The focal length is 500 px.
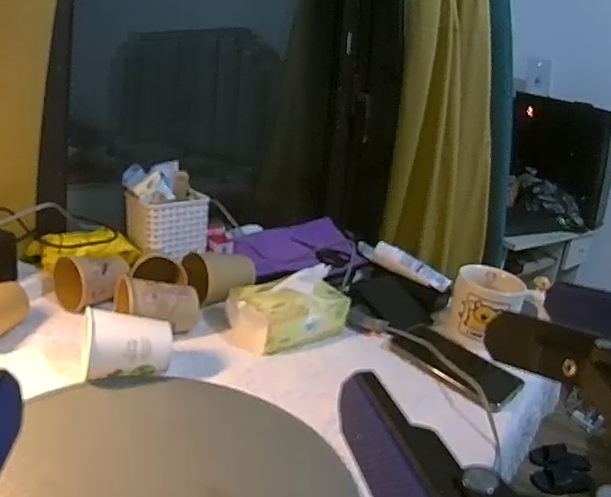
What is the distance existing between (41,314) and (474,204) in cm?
108.4

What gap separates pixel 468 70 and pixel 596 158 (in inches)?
34.93

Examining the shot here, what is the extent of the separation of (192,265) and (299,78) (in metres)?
0.768

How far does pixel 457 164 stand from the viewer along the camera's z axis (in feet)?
4.127

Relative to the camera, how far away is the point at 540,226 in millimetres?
1546

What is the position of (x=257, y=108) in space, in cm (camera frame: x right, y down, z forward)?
(-10.5, -33.0, 114.2)

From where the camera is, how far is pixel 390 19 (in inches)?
48.17

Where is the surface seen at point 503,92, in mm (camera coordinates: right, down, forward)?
(552, -403, 1222)

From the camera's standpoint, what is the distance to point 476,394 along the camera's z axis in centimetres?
52.7

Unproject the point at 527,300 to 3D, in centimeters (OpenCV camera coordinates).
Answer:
(29.7, 6.5, 61.0)

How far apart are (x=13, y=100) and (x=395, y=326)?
22.11 inches

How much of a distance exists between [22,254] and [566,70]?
7.242 feet

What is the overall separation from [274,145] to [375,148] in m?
0.283

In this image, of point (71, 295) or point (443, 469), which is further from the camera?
point (71, 295)

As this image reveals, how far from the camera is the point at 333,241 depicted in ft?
2.686

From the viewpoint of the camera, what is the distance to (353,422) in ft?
0.376

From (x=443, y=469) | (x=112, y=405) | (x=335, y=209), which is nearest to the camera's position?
(x=443, y=469)

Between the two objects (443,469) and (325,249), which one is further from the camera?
(325,249)

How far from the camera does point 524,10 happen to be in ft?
6.455

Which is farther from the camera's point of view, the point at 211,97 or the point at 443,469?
the point at 211,97

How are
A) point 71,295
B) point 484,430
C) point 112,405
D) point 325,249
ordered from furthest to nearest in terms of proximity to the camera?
point 325,249
point 71,295
point 484,430
point 112,405

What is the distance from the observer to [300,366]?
0.539 metres

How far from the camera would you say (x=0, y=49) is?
48.6 centimetres
